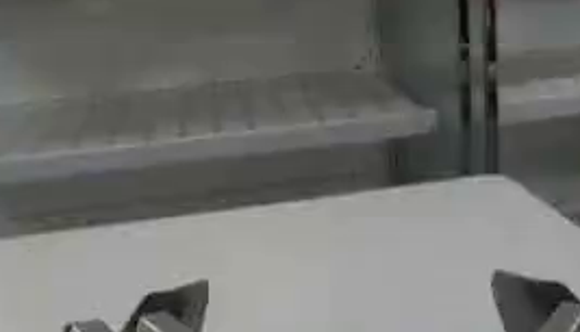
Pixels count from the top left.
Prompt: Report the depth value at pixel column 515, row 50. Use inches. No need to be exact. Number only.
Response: 61

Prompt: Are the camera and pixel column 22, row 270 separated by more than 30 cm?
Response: Yes

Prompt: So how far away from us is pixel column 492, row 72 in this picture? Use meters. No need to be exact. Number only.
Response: 1.08

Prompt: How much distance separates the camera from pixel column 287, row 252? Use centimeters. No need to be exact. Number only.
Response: 55

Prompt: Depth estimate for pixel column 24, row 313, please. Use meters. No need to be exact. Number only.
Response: 0.50

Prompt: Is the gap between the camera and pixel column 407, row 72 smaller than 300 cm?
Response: Yes

